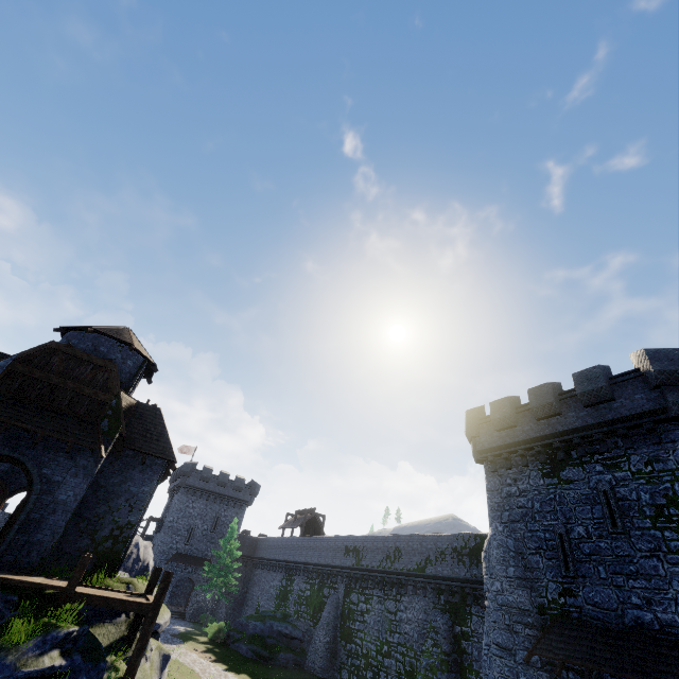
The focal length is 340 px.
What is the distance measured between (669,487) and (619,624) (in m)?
5.61

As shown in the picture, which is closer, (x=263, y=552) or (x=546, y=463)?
(x=546, y=463)

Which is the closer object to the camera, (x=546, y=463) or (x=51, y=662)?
(x=51, y=662)

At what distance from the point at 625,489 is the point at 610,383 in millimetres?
4770

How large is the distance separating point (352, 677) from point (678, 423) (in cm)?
2881

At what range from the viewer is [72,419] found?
624 inches

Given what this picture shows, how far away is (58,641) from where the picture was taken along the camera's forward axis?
33.2 ft

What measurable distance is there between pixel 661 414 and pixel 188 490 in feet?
168

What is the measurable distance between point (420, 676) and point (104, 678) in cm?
1778

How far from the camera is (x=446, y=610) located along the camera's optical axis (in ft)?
73.2

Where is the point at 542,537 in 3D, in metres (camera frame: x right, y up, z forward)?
(9.90, -9.64, 16.55)

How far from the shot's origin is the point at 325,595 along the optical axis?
109ft

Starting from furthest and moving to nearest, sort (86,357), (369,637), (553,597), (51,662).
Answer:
(369,637)
(86,357)
(553,597)
(51,662)

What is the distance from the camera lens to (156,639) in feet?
57.3

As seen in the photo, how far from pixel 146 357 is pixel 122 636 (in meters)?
14.6

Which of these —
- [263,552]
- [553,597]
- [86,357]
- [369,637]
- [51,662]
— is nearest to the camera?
[51,662]

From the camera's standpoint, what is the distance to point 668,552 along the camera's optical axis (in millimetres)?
12742

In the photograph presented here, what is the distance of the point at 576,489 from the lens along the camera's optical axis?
53.2 feet

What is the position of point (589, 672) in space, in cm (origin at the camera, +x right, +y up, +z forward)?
(914, -1216, 1241)

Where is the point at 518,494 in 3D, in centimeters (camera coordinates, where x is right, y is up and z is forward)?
(972, -845, 1845)

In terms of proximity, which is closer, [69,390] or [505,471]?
[69,390]

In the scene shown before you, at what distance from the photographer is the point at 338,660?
28.2 meters

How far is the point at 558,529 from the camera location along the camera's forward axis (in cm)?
1602
